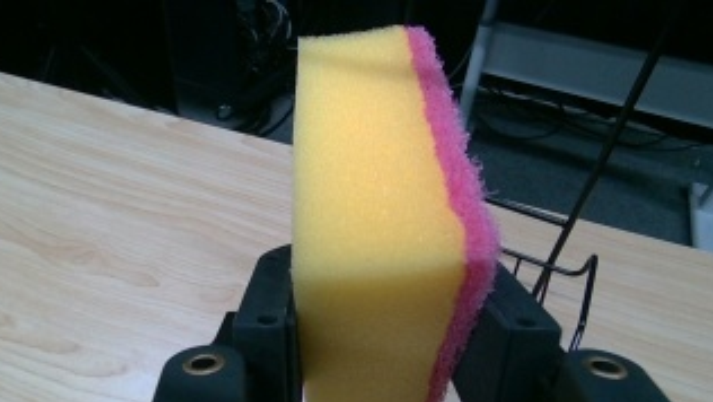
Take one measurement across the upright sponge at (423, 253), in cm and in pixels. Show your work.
Real size ≈ 3.1 cm
Edge pixels: (293, 268), (497, 245)
Size in the image = sqrt((497 - 293)^2 + (268 - 245)^2) = 205 px
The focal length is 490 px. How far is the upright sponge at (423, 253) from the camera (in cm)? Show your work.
Depth = focal length * real size / size in the image = 490 * 3.1 / 205 = 7.4 cm
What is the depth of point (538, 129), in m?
1.771
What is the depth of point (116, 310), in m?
0.289
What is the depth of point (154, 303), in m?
0.294
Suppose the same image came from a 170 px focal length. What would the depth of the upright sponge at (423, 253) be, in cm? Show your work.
Depth = focal length * real size / size in the image = 170 * 3.1 / 205 = 2.6 cm
